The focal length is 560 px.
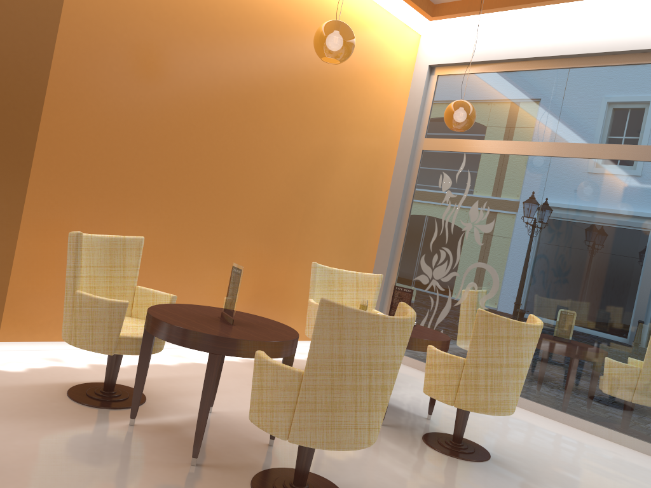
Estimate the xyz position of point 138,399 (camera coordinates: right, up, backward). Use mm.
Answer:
(-1062, -881, -3197)

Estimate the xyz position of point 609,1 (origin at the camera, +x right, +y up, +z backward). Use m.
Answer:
(2.59, 2.21, -5.13)

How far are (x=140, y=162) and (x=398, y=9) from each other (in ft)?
11.3

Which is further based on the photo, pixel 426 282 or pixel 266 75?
pixel 426 282

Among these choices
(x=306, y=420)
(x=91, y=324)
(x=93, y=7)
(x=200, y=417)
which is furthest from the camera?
(x=93, y=7)

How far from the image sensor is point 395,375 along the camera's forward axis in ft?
8.77

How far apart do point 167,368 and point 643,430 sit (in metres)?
4.02

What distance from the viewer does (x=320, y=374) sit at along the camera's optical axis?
8.00 feet

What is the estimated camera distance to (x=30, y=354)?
13.5 feet

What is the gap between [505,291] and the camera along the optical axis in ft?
19.0

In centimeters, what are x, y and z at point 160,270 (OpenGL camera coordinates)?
(-139, -22, -476)

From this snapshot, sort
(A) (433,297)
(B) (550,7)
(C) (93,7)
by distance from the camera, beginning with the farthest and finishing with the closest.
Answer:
(A) (433,297) > (B) (550,7) > (C) (93,7)

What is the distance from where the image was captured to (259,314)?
5.64 m

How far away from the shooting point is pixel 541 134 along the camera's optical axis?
574 centimetres

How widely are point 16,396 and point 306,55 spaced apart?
391cm

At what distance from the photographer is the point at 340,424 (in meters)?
2.49

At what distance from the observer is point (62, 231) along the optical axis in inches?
162

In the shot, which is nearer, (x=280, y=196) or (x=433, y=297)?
(x=280, y=196)

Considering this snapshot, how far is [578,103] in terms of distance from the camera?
552 centimetres

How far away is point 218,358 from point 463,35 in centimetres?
508

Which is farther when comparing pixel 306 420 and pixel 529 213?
pixel 529 213

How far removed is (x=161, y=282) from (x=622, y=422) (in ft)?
13.7

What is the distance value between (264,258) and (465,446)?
103 inches
